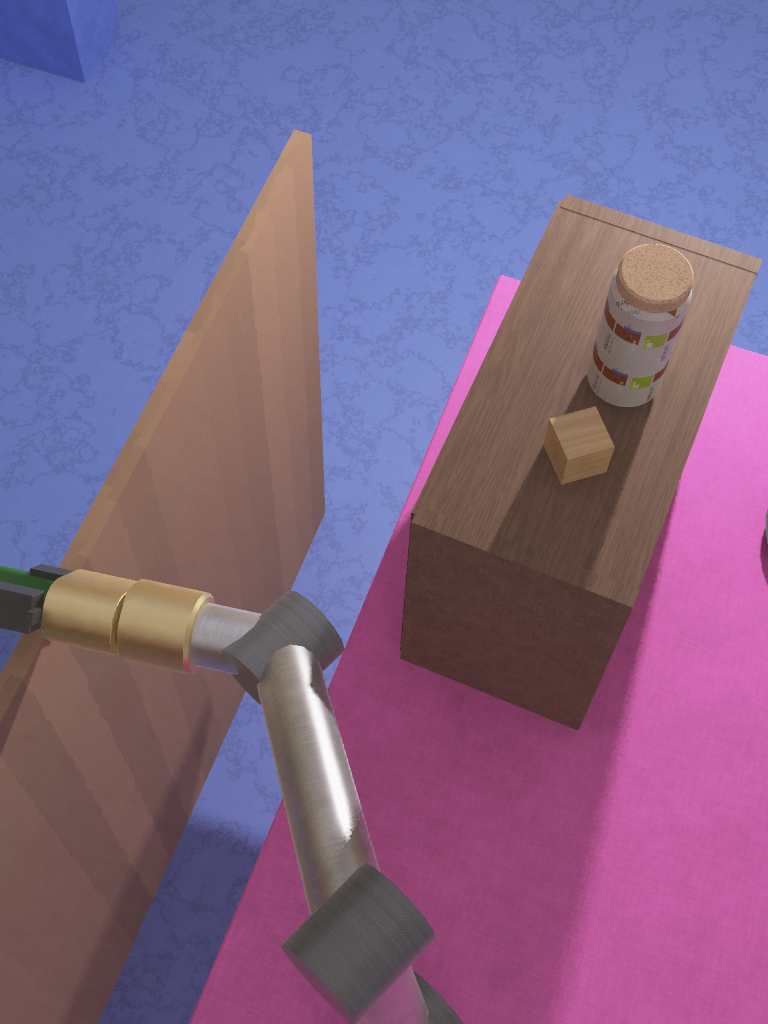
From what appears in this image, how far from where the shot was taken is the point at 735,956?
1203 mm

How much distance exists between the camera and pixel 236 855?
198.0cm

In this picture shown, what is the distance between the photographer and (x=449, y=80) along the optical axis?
270.3 cm

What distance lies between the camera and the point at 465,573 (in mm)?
1114

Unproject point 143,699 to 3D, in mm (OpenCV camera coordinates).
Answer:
(-274, 214, 1566)

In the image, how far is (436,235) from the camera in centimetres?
252.1

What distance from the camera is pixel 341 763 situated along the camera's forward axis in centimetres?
100.0

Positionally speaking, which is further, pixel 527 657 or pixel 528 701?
pixel 528 701

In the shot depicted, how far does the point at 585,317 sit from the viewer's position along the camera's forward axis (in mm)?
1173

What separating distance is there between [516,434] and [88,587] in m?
0.37

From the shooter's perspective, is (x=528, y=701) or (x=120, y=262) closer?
(x=528, y=701)

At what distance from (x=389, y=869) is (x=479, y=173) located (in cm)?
167.4

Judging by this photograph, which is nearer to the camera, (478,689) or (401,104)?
(478,689)

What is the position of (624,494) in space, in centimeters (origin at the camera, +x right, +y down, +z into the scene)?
(19.1, -1.4, 109.3)

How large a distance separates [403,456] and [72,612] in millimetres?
1228

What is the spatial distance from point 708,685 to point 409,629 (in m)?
0.30

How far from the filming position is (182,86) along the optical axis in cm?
268.1
